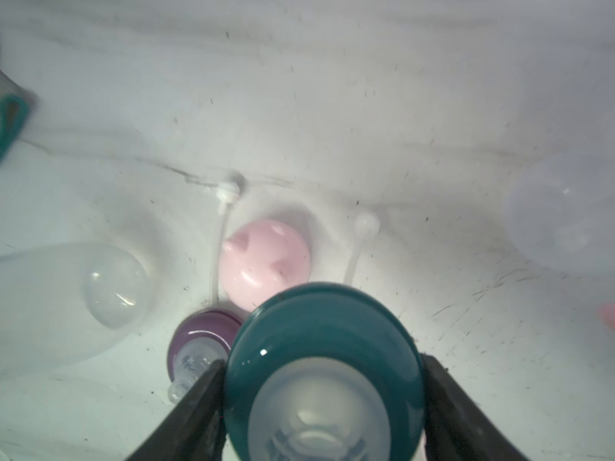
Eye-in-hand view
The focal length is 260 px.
Q: How far away does the teal nipple collar @ <315, 339> sit from the point where this was shot in cm?
A: 7.4
Q: How far away does the pink eared cap @ <265, 264> sit from the point where this was shot in cm?
A: 17.2
Q: How far away does the purple nipple collar @ <205, 335> sit from the point where this was shot in cm?
A: 19.9
Q: How far away does the spot at <44, 190> sit from the point where this was shot in cm?
A: 24.6
Q: How far away does the spot at <408, 422> sit from the point where this was shot in cm?
A: 7.4
Q: How far away does the spot at <391, 259> sit from the point where this was shot in cm?
A: 21.2
Q: Based on this photo, what's the distance between the purple nipple collar @ <205, 335> and the spot at <146, 56> in cm?
A: 23.8
Q: Judge whether the spot at <523, 208> lies more than 10 cm away from the camera. Reply YES or NO.
A: YES
